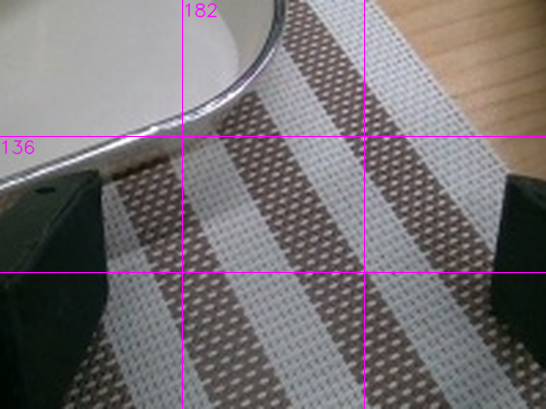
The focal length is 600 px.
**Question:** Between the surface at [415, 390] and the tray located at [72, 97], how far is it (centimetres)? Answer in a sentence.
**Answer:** My estimate is 8.6 cm.

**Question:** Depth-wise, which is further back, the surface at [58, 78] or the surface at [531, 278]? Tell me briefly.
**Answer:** Looks like the surface at [58, 78].

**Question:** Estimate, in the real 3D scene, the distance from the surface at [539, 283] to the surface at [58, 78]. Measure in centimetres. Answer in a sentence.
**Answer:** That's roughly 9.8 cm.

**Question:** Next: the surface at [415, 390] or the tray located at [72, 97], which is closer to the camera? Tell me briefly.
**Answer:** Looks like the surface at [415, 390].

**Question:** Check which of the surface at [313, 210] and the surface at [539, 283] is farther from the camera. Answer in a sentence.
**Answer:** The surface at [313, 210] is farther.

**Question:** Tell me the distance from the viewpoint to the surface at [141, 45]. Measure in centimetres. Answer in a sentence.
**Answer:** I'd say 12.8 cm.

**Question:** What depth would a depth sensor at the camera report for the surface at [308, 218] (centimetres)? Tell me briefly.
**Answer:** 11.2 cm or so.

